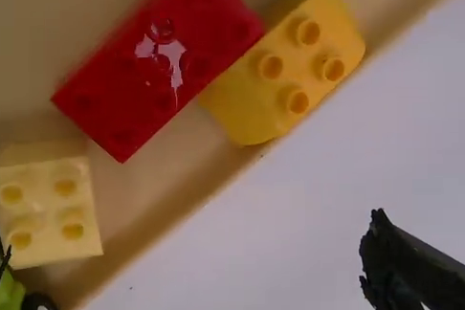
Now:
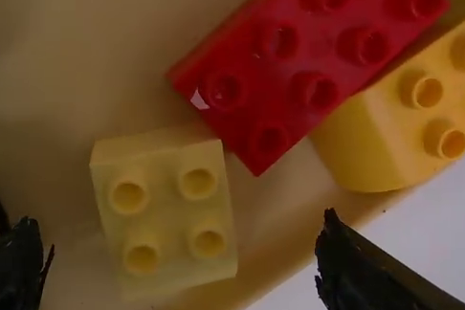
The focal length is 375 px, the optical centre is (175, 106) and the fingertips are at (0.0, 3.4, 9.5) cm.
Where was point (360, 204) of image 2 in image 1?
[245, 154]
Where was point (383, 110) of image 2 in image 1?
[247, 79]
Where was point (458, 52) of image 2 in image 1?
[291, 32]
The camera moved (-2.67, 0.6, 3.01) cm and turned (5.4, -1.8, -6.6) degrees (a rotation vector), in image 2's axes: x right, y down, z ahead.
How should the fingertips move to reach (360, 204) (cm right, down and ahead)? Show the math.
Match in image 1: (245, 154)
Lens distortion: small
Without the rotation = (245, 154) rotated by (-5.4, 1.8, 6.6) degrees = (250, 199)
Parallax in x = 250 − 360 = -110 px
Pixels from centre = 250 − 175 = 75 px
Depth = (focal length × move right − pixels from centre × move ahead) ÷ parallax = (375 × (-2.67) − 75 × 3.01) ÷ (-110) = (-1001.25 − 225.75) ÷ (-110) = -1227 ÷ (-110) = 11.2 cm
Right of the camera = (x − centre x) × depth ÷ focal length = (360 − 175) × 11.2 ÷ 375 = 5.5 cm
Down from the camera = (y − centre y) × depth ÷ focal length = (204 − 106) × 11.2 ÷ 375 = 2.9 cm
Offset = (right, down, depth) − fingertips = (5.5, 2.9, 11.2) − (0.0, 3.4, 9.5) = (5.5, -0.5, 1.7) cm
Is that point where the fingertips would close? no
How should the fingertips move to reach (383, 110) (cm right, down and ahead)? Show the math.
Match in image 1: (247, 79)
Lens distortion: small
Without the rotation = (247, 79) rotated by (-5.4, 1.8, 6.6) degrees = (260, 123)
Parallax in x = 260 − 383 = -123 px
Pixels from centre = 260 − 175 = 85 px
Depth = (focal length × move right − pixels from centre × move ahead) ÷ parallax = (375 × (-2.67) − 85 × 3.01) ÷ (-123) = (-1001.25 − 255.85) ÷ (-123) = -1257.1 ÷ (-123) = 10.2 cm
Right of the camera = (x − centre x) × depth ÷ focal length = (383 − 175) × 10.2 ÷ 375 = 5.7 cm
Down from the camera = (y − centre y) × depth ÷ focal length = (110 − 106) × 10.2 ÷ 375 = 0.1 cm
Offset = (right, down, depth) − fingertips = (5.7, 0.1, 10.2) − (0.0, 3.4, 9.5) = (5.7, -3.3, 0.7) cm
Is that point where the fingertips would close? no
